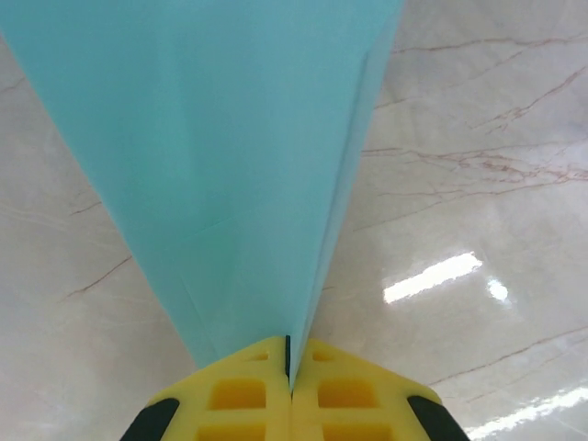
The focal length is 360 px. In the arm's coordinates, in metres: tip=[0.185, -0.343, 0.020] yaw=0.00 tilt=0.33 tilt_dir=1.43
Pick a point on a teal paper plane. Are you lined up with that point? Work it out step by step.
Teal paper plane: at (239, 165)
Going straight down, the gripper lands at: (290, 350)
Offset right in the picture: about -0.013 m
Offset up in the picture: about 0.049 m
Picture right, in the arm's axes = (cos(yaw), sin(yaw)) = (cos(0.00), sin(0.00)) = (1.000, 0.000)
Picture up, in the arm's axes = (-sin(yaw), cos(yaw)) = (0.000, 1.000)
Move = offset right * picture right + offset up * picture up = -0.013 * (1.000, 0.000) + 0.049 * (0.000, 1.000) = (-0.013, 0.049) m
New position = tip + move = (0.185, -0.343) + (-0.013, 0.049) = (0.172, -0.294) m
Length of the move = sqrt((-0.013)^2 + 0.049^2) = 0.051 m
Lined up (within 0.02 m)? 0.051 >= 0.02, so no
